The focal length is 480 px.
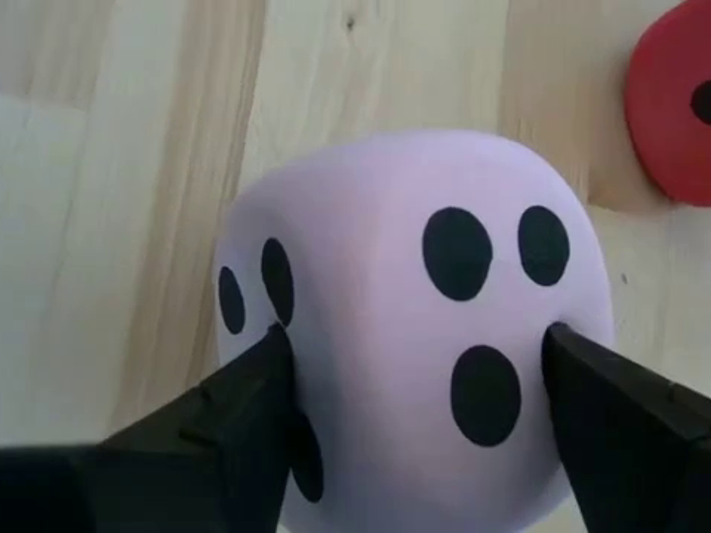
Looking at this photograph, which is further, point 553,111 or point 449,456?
point 553,111

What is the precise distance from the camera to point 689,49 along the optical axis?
16.3 centimetres

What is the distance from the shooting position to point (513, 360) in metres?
0.090

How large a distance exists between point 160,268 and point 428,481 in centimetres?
9.7

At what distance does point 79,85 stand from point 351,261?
105 mm

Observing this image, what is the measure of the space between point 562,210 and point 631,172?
11.3 centimetres

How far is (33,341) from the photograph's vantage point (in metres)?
0.130

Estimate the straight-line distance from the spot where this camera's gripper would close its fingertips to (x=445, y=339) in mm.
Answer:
25

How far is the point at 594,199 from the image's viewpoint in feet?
0.601

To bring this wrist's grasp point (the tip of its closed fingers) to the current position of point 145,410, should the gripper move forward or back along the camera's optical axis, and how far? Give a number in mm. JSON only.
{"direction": "forward", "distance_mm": 29}

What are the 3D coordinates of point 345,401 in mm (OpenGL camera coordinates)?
(-2, -23, -80)

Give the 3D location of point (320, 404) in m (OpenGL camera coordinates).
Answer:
(-0.006, -0.024, -0.085)

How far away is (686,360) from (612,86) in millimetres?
118

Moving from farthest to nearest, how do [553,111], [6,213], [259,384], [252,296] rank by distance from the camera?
[553,111] > [6,213] > [252,296] > [259,384]

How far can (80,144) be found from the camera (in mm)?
135

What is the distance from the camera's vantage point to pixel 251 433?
7.3 centimetres

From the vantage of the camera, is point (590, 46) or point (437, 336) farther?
point (590, 46)

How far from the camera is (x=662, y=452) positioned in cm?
6.3

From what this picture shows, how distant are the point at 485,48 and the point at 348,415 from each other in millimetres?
147

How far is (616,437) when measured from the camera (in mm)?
73

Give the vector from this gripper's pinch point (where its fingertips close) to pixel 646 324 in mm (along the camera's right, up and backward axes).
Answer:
(103, -6, -80)

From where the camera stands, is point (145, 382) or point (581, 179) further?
point (581, 179)

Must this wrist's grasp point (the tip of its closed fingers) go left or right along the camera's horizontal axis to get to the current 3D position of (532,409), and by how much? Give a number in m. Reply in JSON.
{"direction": "right", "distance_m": 0.018}

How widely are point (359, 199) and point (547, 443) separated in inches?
2.35

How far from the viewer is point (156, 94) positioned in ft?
0.460

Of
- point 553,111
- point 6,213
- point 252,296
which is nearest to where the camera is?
point 252,296

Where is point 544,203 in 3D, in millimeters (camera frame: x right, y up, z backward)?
(40, 13, -99)
